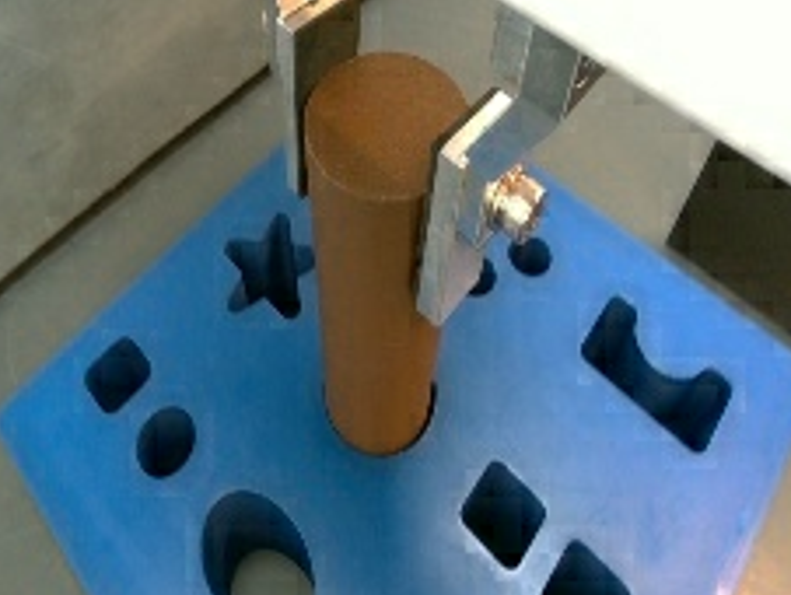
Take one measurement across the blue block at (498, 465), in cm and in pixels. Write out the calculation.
True span ≈ 27.8 cm
Opposite edges: (19, 465), (782, 465)
Span in pixels = 782 - 19 = 763 px
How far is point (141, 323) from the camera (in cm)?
23.1
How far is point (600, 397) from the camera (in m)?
0.207
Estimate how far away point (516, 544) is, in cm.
21.5
